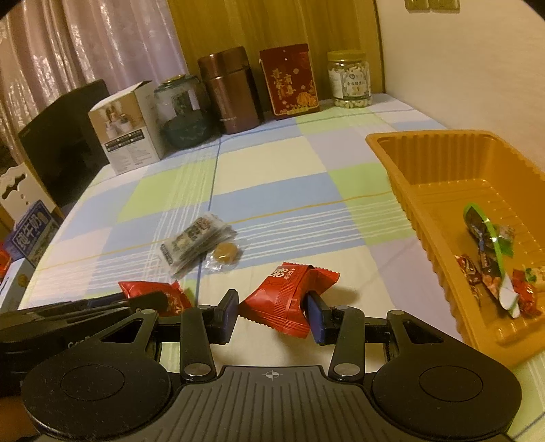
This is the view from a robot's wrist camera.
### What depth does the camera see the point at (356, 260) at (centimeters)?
Around 22.8 centimeters.

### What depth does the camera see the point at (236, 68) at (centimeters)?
Around 45.1 centimeters.

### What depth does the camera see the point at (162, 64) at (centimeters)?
Around 109.6 centimeters.

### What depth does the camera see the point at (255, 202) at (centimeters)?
Around 33.0 centimeters.

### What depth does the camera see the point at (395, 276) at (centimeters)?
Around 20.5 centimeters.

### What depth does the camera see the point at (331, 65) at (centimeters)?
Around 47.7 centimeters.

